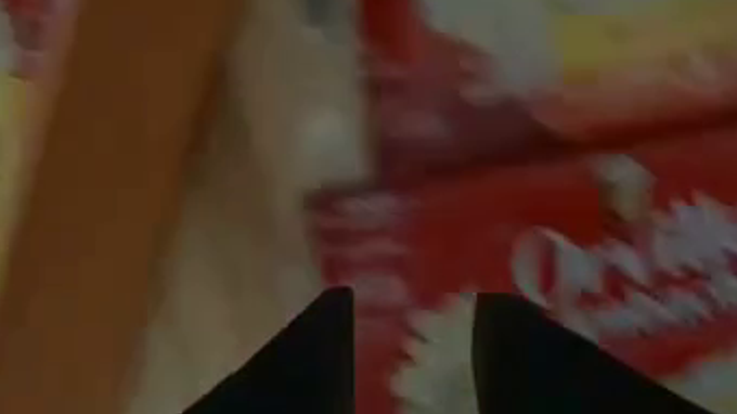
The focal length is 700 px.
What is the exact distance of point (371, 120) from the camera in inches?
7.37

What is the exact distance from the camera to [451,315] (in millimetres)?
179

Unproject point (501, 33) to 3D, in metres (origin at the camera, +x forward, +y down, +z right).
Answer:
(0.175, -0.043, 0.033)

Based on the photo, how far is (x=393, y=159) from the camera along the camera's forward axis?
0.606 feet

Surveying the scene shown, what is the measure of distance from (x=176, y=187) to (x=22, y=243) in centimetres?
5.7

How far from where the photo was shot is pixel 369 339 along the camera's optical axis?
186 mm

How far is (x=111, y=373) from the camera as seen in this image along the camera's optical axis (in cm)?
20.4

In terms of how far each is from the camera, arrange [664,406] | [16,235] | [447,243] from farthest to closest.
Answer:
[447,243], [16,235], [664,406]

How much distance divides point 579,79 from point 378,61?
0.052 metres

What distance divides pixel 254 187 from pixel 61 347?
66 millimetres

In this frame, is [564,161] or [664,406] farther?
[564,161]

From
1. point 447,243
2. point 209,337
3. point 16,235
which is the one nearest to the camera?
point 16,235

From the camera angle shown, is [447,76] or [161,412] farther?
[161,412]

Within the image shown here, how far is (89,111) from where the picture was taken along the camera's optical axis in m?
0.159

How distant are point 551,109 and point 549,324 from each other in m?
0.091

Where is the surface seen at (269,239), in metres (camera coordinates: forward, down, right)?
(0.199, 0.009, -0.028)

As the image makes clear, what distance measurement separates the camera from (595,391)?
7.1cm

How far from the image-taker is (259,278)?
0.201 m

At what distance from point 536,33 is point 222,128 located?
9.2cm

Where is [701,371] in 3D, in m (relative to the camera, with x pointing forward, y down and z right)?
(0.158, 0.037, 0.075)

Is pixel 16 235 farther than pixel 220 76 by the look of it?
No

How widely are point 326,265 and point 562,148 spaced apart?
0.069 m

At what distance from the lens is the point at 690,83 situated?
0.159 meters
